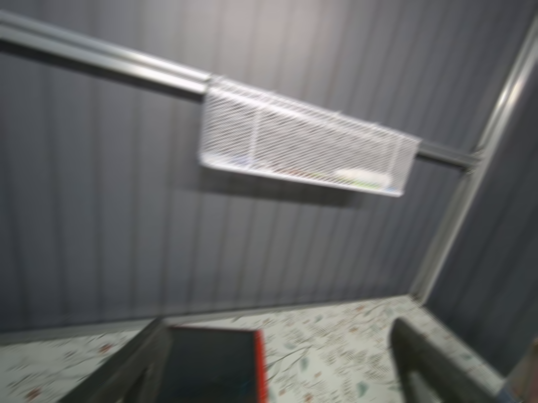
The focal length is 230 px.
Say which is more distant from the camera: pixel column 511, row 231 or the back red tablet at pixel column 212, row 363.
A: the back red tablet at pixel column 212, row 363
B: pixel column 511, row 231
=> B: pixel column 511, row 231
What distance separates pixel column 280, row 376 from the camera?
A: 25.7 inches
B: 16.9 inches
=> B: 16.9 inches
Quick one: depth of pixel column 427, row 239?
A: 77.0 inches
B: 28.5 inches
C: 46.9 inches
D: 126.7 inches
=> B: 28.5 inches
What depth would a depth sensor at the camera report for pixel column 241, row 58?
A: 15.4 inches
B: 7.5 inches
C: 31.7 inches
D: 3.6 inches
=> A: 15.4 inches
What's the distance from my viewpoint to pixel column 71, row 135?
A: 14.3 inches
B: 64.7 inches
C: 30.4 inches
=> A: 14.3 inches
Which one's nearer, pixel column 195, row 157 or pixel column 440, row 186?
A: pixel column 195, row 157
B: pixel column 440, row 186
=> A: pixel column 195, row 157
